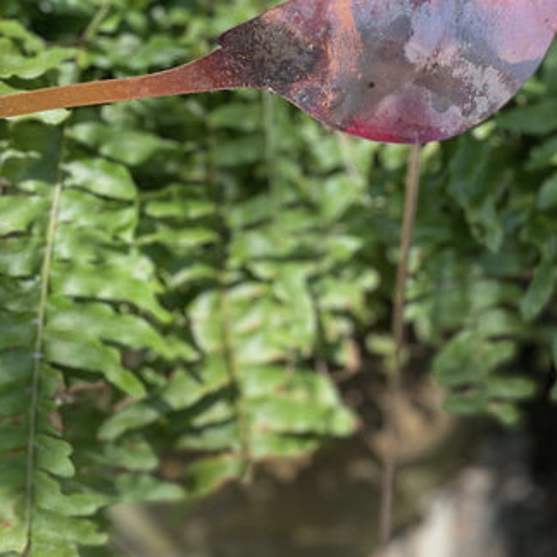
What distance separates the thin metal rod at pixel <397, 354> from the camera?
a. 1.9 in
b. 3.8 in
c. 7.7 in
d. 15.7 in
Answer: d
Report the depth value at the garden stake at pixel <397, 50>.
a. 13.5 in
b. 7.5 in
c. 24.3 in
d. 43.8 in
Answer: a
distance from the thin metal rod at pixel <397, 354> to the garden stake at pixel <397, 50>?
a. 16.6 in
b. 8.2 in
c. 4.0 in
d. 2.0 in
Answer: c
